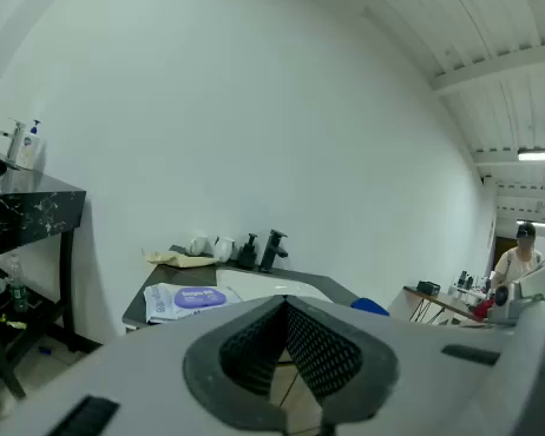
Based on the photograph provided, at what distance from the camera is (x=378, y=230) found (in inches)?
40.68

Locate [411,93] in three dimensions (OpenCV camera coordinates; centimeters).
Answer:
(116.3, -104.8, 106.0)

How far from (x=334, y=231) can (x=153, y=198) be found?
85.9 cm

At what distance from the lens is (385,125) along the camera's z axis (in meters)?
0.972

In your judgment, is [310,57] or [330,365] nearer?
[330,365]

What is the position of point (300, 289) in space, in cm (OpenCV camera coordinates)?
(11.6, 30.5, 72.4)

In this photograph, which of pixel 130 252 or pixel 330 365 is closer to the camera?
pixel 330 365

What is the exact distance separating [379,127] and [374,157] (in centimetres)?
21.7

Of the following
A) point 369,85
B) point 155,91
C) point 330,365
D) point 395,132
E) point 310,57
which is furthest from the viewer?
point 395,132

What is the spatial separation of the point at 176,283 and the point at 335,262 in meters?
0.804

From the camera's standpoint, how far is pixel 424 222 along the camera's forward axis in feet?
4.042

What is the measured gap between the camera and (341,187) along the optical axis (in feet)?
2.951

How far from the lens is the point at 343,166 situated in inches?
35.04

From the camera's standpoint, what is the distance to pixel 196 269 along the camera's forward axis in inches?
21.59

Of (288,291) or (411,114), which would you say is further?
(411,114)

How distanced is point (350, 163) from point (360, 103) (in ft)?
1.343

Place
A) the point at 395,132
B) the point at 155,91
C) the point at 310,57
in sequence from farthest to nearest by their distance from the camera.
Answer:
the point at 395,132, the point at 310,57, the point at 155,91

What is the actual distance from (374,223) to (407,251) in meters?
0.516

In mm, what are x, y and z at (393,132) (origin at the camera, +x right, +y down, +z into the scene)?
(833, -590, 1003)

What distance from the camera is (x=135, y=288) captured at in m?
0.632

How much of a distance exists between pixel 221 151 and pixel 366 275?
3.644 feet

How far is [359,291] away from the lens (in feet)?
3.467

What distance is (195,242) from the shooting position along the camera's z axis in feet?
2.030
